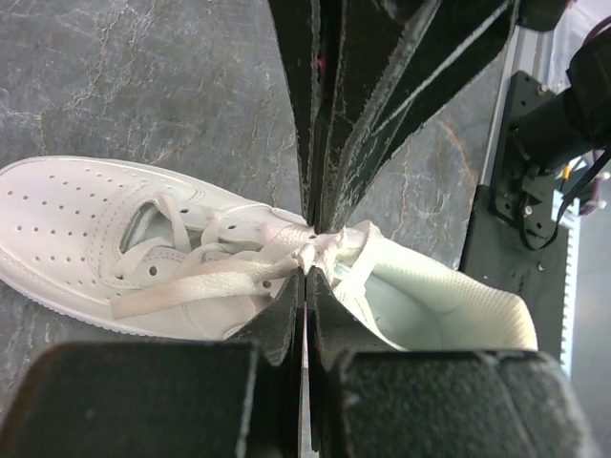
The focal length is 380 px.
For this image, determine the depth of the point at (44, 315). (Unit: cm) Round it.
21 cm.

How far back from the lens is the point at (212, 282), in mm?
147 mm.

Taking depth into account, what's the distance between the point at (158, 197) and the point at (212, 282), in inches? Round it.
2 in.

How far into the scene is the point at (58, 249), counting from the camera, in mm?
169 mm.

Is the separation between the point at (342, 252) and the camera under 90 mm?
Nope.

